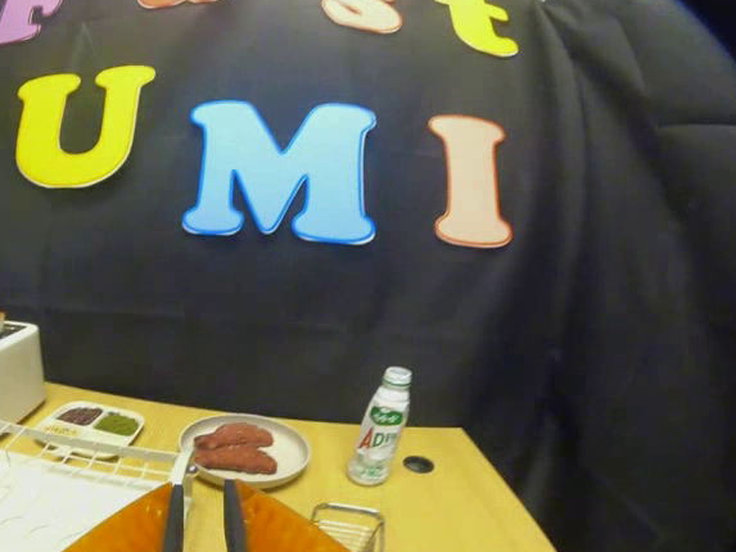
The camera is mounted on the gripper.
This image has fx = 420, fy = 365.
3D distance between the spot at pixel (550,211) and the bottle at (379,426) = 64 centimeters.
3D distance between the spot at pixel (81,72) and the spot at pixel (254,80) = 37 centimeters.
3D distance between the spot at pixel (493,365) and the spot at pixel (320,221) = 48 centimeters.
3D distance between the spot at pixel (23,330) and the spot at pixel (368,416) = 57 centimeters.
